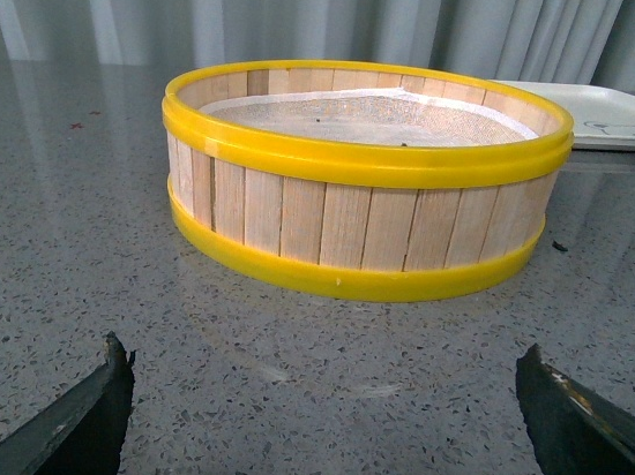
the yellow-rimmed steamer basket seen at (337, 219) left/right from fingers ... Right 1.4cm
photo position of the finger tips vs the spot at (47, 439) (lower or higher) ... Higher
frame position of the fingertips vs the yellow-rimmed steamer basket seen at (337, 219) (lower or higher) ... Lower
